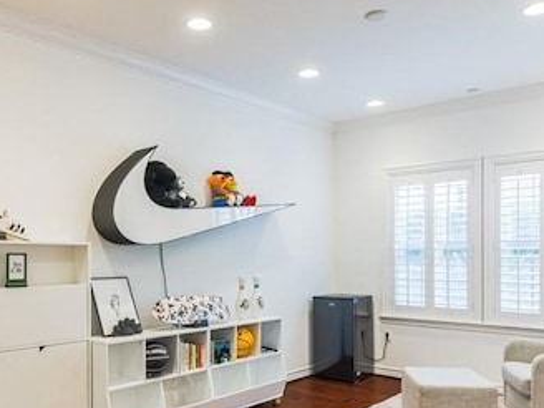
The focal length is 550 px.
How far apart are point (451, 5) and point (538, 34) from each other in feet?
2.97

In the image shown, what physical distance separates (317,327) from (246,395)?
1631 millimetres

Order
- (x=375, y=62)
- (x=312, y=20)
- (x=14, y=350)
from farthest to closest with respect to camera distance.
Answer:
(x=375, y=62), (x=312, y=20), (x=14, y=350)

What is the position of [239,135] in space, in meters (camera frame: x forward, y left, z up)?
(5.18, 0.31, 0.63)

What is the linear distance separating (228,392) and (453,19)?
312 cm

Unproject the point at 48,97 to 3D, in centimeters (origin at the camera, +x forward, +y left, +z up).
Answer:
(361, 147, 70)

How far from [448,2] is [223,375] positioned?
3082 mm

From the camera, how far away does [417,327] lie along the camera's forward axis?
573 centimetres

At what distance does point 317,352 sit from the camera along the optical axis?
19.1 ft

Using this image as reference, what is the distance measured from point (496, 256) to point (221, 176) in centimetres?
270

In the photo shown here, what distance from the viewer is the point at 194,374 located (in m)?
4.04

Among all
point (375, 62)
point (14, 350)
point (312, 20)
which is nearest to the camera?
point (14, 350)

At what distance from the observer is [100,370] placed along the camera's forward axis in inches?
134

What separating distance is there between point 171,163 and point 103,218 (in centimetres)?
93

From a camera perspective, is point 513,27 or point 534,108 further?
point 534,108

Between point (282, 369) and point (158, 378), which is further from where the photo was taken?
point (282, 369)

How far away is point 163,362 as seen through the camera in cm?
387

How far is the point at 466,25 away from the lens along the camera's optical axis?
3794 millimetres

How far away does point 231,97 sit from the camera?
509cm

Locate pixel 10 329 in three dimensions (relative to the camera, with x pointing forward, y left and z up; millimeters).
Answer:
(3043, 1504, -720)

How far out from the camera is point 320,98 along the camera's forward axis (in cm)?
542

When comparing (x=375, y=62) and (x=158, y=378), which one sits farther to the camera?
(x=375, y=62)

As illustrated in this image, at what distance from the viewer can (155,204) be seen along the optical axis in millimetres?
4026
